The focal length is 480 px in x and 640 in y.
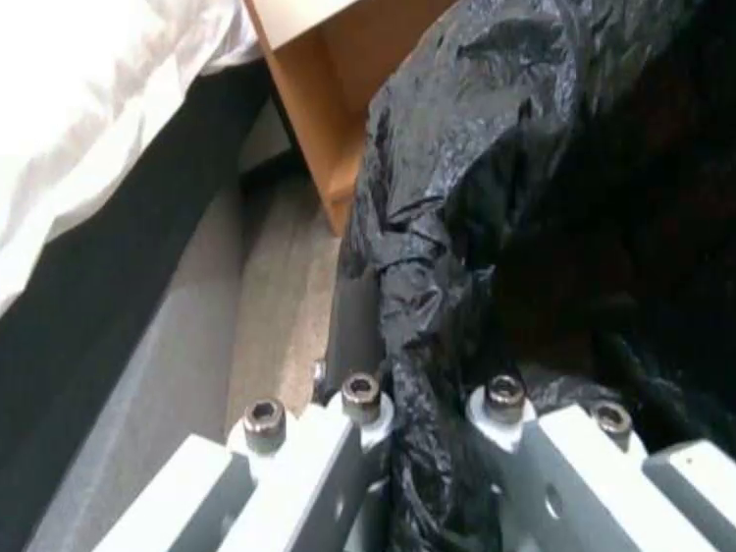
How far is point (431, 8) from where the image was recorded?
92.8cm

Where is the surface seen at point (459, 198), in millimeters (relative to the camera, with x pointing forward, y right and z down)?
(114, 22, -14)

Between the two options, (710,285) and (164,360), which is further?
(164,360)

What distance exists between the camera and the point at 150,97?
0.503m

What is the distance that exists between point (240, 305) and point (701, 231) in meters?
0.755

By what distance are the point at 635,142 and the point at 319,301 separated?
62.9 centimetres

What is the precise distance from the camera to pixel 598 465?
77 millimetres

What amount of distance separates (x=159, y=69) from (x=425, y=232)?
0.499 m

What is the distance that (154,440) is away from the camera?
0.476 m

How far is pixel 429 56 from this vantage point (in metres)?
0.132

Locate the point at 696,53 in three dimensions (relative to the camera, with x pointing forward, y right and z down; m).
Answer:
(0.143, 0.098, -0.050)

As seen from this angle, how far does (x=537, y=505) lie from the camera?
9.0 cm

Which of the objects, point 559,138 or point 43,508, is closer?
point 559,138

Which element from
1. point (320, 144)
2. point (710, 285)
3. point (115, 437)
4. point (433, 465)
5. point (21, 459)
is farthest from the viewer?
point (320, 144)

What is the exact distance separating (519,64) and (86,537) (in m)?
0.410

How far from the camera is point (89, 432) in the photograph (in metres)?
0.419

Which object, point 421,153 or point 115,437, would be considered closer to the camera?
point 421,153

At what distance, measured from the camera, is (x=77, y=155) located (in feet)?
1.300

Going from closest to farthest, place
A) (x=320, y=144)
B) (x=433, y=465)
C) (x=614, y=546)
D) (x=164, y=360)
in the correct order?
1. (x=614, y=546)
2. (x=433, y=465)
3. (x=164, y=360)
4. (x=320, y=144)

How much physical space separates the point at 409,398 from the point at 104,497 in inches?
15.46

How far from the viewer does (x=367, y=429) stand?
0.100 m

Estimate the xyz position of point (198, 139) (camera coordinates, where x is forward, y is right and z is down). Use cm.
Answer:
(64.4, -22.7, -13.7)

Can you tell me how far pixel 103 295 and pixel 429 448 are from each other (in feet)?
1.436
